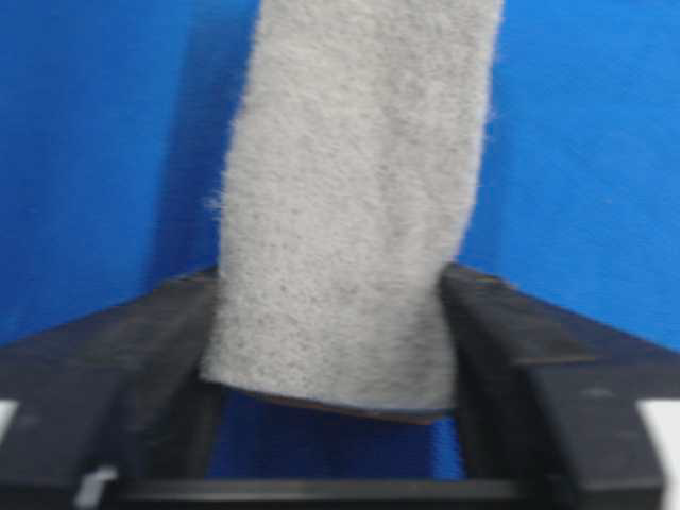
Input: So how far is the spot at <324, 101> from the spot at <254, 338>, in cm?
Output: 5.1 cm.
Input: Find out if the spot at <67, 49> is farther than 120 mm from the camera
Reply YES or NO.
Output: YES.
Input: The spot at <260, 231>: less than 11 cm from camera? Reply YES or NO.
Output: NO.
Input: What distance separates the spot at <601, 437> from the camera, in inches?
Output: 3.4 in.
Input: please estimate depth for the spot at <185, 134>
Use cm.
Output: 17.2 cm.
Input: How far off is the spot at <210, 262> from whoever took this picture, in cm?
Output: 16.6 cm.
